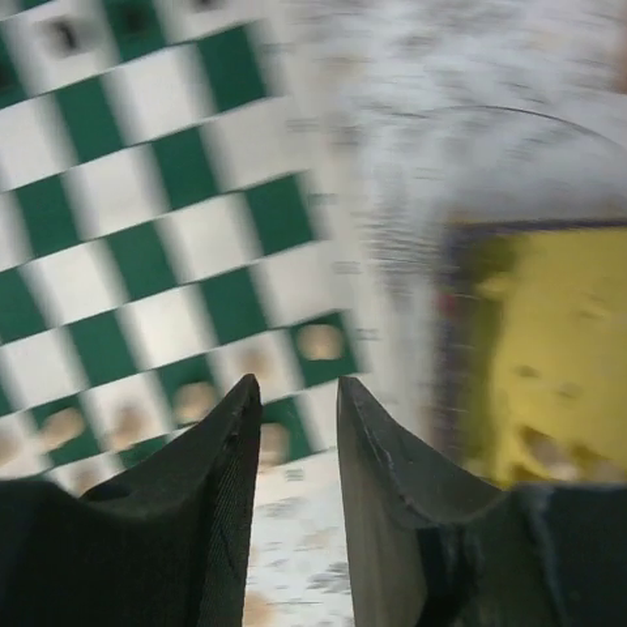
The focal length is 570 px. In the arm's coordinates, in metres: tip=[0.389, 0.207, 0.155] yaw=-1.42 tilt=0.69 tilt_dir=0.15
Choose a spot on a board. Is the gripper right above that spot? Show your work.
Board: at (69, 237)
Going straight down, the gripper lands at: (302, 303)
Offset right in the image ~ -0.119 m
Offset up in the image ~ 0.035 m
Image right, in the arm's axes = (cos(yaw), sin(yaw)) = (cos(-1.42), sin(-1.42)) = (0.150, -0.989)
Image up, in the arm's axes = (-sin(yaw), cos(yaw)) = (0.989, 0.150)
Move = offset right * image right + offset up * image up = -0.119 * (0.150, -0.989) + 0.035 * (0.989, 0.150) = (0.017, 0.123) m
Goal = tip + move = (0.389, 0.207) + (0.017, 0.123) = (0.406, 0.330) m
Distance to move = sqrt(0.017**2 + 0.123**2) = 0.124 m
Lined up (within 0.02 m)? 0.124 >= 0.02, so no
